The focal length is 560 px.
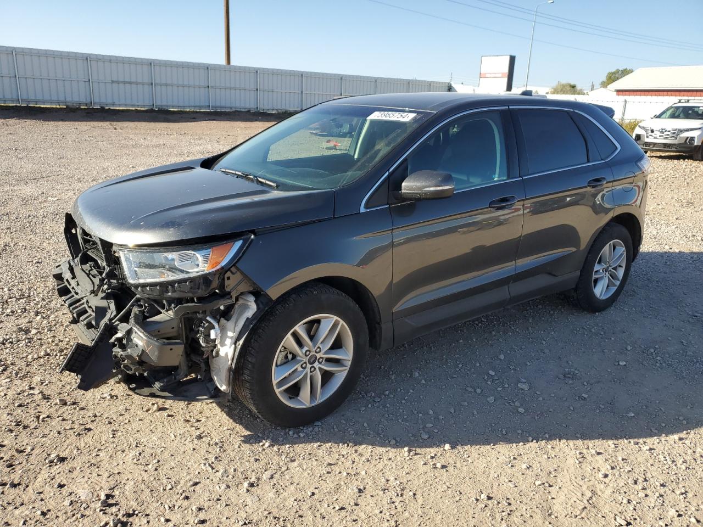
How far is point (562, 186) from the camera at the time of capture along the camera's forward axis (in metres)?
4.48

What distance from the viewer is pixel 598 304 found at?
5.16m

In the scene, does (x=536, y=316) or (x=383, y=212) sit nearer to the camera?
(x=383, y=212)

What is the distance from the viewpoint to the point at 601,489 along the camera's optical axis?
2.97m

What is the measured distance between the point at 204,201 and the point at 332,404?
1.45 meters

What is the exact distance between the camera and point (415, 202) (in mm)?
3586

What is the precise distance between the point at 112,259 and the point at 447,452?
2.22 m

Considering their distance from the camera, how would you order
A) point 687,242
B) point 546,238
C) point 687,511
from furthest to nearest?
point 687,242 > point 546,238 > point 687,511

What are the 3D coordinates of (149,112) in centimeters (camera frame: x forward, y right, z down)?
(2683, -969, -723)

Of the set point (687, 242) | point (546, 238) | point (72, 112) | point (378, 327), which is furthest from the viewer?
point (72, 112)

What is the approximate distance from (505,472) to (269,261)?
5.68 ft

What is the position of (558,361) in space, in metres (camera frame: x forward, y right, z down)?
(4.34, 1.61, 0.76)

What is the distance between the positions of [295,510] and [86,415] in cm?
151

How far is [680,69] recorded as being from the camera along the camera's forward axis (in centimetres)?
6256

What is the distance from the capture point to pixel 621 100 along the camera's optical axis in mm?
27859

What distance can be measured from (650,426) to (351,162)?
257cm

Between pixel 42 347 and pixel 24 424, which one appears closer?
pixel 24 424

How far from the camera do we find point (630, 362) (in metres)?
4.37

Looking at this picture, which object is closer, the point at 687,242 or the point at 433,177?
the point at 433,177

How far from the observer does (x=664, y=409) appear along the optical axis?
376cm

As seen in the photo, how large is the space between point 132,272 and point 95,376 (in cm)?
59

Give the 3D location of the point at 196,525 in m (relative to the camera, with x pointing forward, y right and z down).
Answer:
(2.61, -0.72, 1.22)

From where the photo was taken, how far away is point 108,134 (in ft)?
61.7
